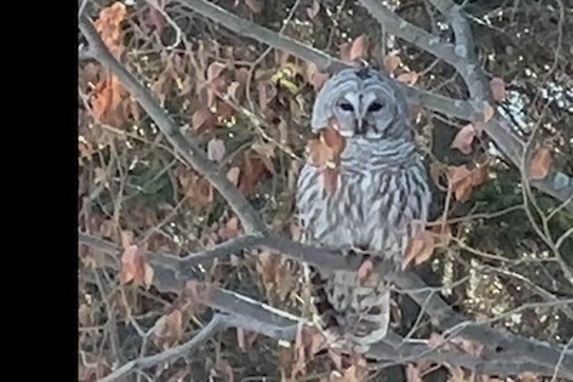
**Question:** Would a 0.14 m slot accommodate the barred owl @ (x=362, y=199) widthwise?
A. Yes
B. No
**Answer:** B

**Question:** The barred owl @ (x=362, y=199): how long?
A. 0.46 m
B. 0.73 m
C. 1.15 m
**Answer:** A

